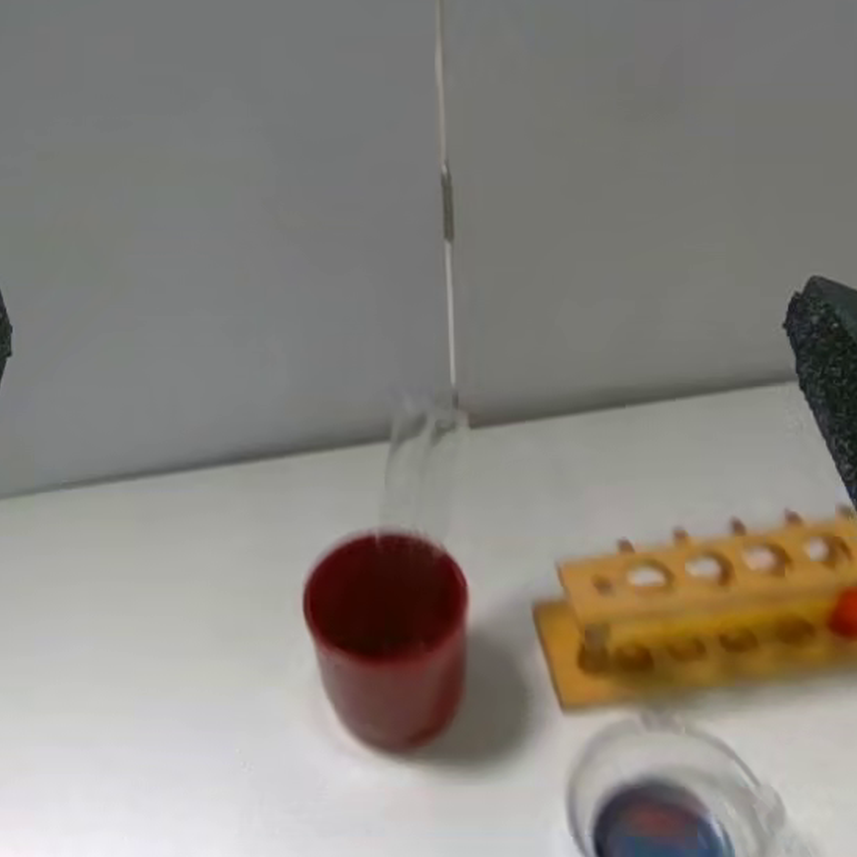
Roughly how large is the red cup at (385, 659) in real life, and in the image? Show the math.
True span ≈ 11.3 cm
Opposite edges: (385, 529), (385, 748)
Apparent span = 748 - 529 = 219 px
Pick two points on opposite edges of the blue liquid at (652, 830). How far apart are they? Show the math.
True span ≈ 6.0 cm
Opposite edges: (593, 830), (721, 830)
Apparent span = 721 - 593 = 128 px
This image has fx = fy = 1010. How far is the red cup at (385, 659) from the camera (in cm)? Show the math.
Distance from the camera = focal length × true span / apparent span = 1010 × 11.3 / 219 = 52.1 cm
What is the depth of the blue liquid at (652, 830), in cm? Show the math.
Distance from the camera = focal length × true span / apparent span = 1010 × 6.0 / 128 = 47.3 cm
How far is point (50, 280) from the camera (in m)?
0.601
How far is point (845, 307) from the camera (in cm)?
11.4
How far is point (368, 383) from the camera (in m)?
0.677
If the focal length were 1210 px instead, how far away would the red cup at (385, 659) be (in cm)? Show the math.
Distance from the camera = focal length × true span / apparent span = 1210 × 11.3 / 219 = 62.4 cm
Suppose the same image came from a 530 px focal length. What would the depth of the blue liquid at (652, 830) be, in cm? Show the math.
Distance from the camera = focal length × true span / apparent span = 530 × 6.0 / 128 = 24.8 cm
